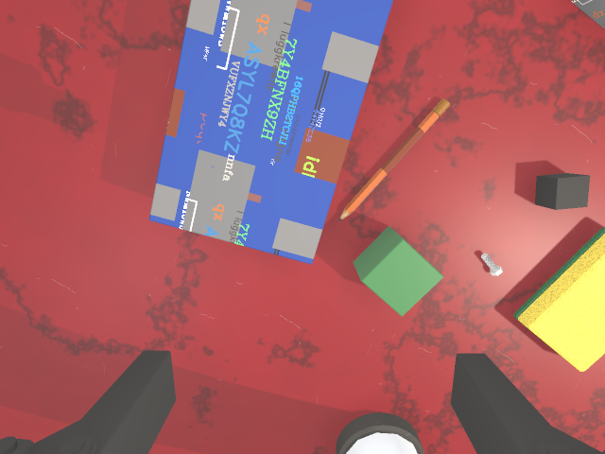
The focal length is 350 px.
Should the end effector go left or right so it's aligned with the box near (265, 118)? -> left
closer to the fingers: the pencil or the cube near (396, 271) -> the cube
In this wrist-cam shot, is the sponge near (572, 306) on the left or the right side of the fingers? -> right
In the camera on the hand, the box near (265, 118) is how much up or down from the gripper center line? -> up by 3.5 inches
